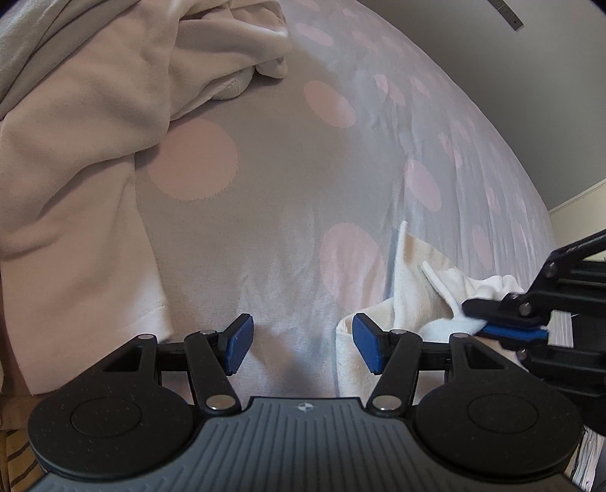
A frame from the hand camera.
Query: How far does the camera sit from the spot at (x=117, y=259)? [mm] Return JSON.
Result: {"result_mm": 128}
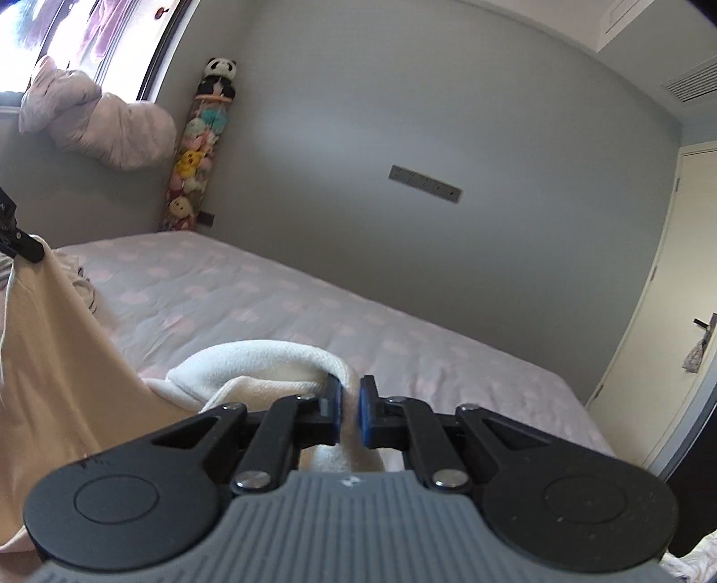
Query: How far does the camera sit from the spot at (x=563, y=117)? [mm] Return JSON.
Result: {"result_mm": 1566}
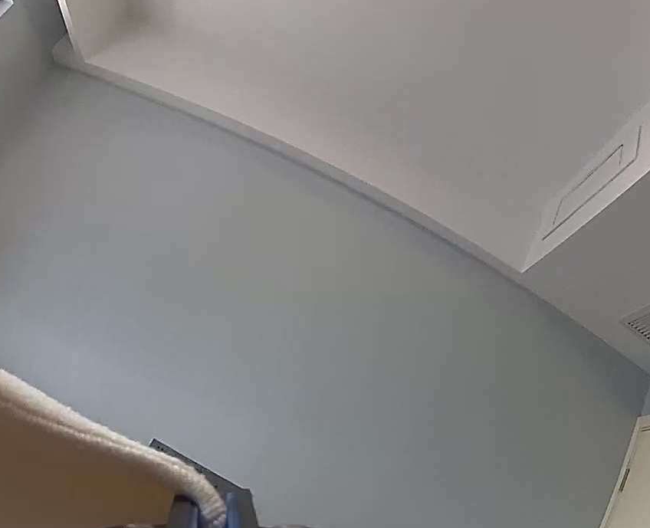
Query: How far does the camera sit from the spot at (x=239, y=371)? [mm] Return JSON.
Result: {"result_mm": 2190}
